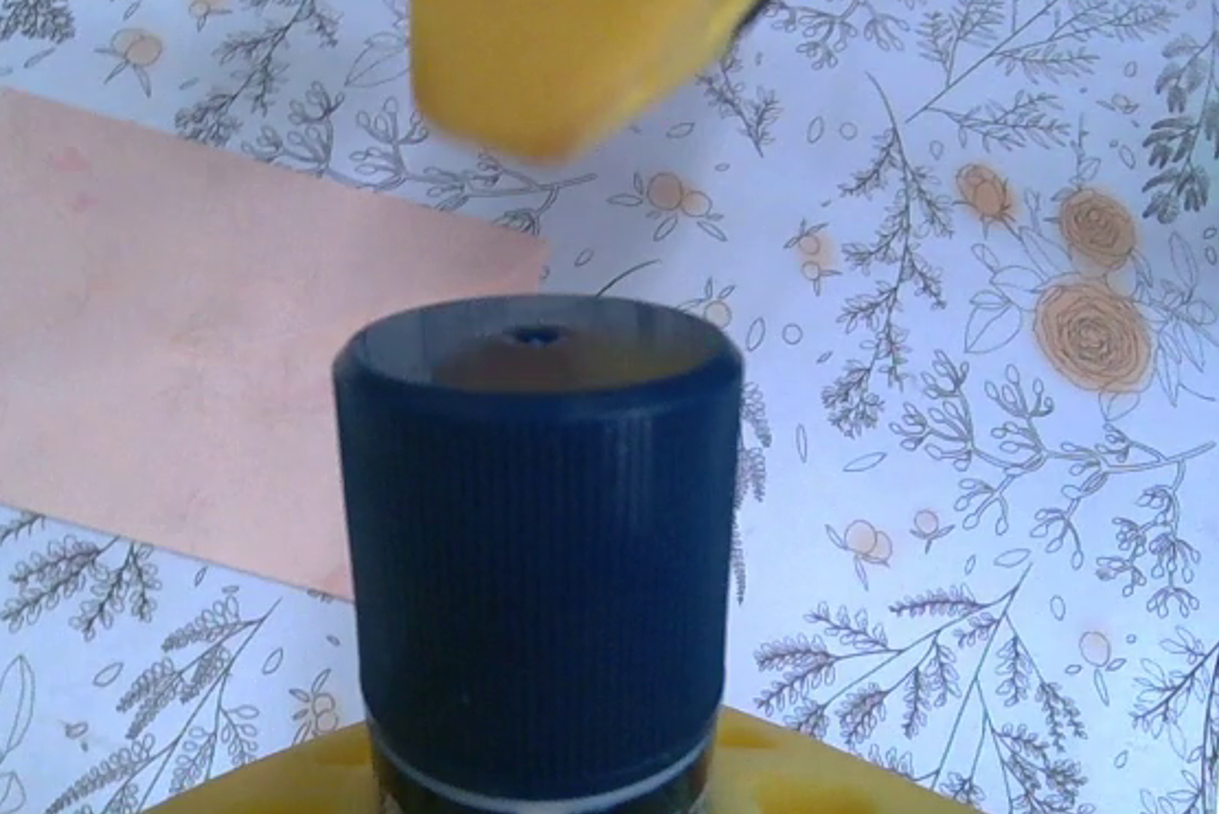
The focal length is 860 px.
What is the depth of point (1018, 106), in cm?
28.8
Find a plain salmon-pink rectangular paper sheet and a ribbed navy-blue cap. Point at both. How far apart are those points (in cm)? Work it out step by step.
Plain salmon-pink rectangular paper sheet: pixel (147, 328), depth: about 22.1 cm
Ribbed navy-blue cap: pixel (542, 547), depth: about 4.3 cm
Gap across the image: about 10.5 cm
Depth gap = 22.1 - 4.3 = 17.8 cm
Distance = sqrt(gap across the image^2 + depth gap^2) = sqrt(10.5^2 + 17.8^2) = 20.7 cm
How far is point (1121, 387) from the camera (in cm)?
25.6
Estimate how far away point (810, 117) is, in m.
0.275
